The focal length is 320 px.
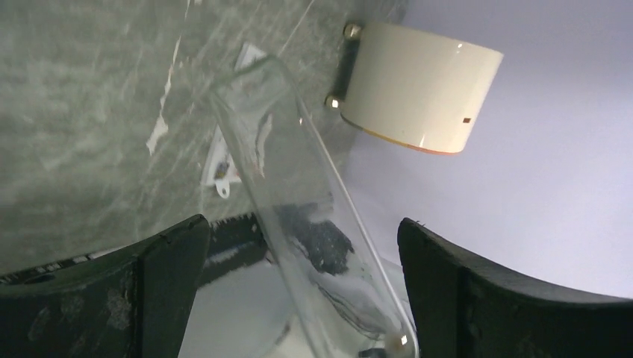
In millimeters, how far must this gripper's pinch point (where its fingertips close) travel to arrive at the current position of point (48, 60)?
209

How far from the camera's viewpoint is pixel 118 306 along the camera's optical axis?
8.1cm

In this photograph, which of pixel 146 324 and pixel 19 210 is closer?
pixel 146 324

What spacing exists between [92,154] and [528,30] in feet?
2.83

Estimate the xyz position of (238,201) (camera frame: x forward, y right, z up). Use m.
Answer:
(0.488, -0.117, -0.031)

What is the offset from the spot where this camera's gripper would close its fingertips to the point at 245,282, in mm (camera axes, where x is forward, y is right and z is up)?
(470, -129, -177)

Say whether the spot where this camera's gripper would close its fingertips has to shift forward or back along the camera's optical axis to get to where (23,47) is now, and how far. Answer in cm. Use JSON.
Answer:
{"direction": "forward", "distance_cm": 5.1}

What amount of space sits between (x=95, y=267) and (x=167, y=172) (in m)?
0.28

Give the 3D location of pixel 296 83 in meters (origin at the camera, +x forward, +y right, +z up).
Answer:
(0.488, -0.029, 0.149)

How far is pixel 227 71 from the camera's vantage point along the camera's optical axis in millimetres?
357

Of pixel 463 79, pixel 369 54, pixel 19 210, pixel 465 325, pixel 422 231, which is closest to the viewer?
pixel 465 325

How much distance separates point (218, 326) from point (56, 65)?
1.608ft

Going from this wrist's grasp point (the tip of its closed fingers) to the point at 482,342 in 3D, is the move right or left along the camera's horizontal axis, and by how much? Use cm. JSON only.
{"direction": "right", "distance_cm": 4.4}

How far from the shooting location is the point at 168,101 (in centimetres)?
30.7

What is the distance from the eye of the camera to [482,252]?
0.79 metres

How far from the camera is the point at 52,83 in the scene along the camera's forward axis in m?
0.22

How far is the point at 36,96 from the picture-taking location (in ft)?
0.71

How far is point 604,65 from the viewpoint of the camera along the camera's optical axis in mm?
666

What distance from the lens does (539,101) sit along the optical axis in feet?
2.35

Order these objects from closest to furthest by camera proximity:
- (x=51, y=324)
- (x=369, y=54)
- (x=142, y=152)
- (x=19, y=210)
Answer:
(x=51, y=324), (x=19, y=210), (x=142, y=152), (x=369, y=54)

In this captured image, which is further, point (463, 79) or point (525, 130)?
point (525, 130)

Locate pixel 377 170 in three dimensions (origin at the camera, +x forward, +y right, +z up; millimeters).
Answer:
(887, 170, 29)

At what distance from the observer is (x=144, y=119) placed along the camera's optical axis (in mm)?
294

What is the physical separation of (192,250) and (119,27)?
0.691 feet

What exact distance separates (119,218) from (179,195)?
72 mm

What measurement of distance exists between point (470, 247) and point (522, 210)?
0.15 meters

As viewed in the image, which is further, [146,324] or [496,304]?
[146,324]
